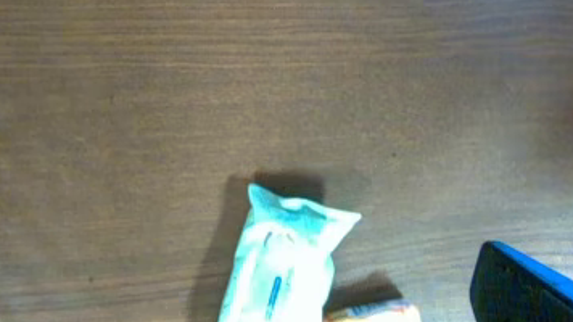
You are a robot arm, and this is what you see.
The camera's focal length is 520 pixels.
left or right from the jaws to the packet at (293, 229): Right
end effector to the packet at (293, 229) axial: 0.200 m
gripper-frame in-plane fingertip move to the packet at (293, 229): Right: 0.050 m, down: 0.162 m
